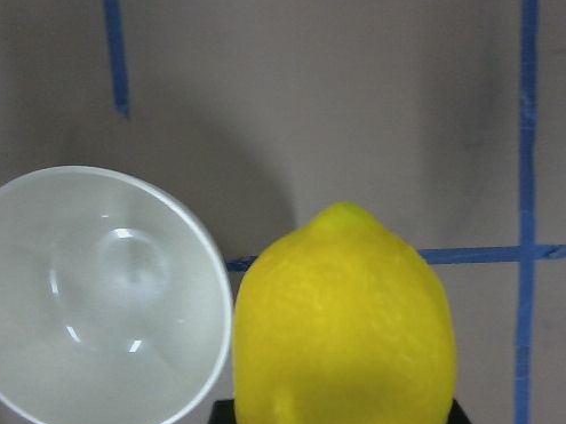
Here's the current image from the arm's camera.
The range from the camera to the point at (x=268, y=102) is 0.323 m.
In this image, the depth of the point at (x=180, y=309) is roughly 0.345 m.
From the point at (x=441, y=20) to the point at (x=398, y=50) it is 0.029 m.
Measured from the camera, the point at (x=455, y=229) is 0.328 m away.
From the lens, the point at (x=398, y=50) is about 0.313 m away.
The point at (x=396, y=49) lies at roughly 0.313 m from the camera.
